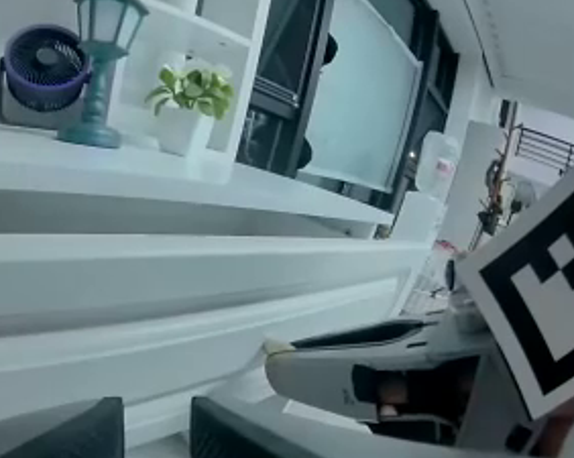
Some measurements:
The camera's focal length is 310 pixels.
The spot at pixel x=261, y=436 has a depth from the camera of 3in.
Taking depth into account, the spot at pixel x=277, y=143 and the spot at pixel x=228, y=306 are 66in apart.
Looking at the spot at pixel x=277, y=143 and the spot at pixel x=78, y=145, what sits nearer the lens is the spot at pixel x=78, y=145.
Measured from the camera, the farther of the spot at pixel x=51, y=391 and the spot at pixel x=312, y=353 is the spot at pixel x=312, y=353.
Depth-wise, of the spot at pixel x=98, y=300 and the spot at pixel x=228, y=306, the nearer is the spot at pixel x=98, y=300.
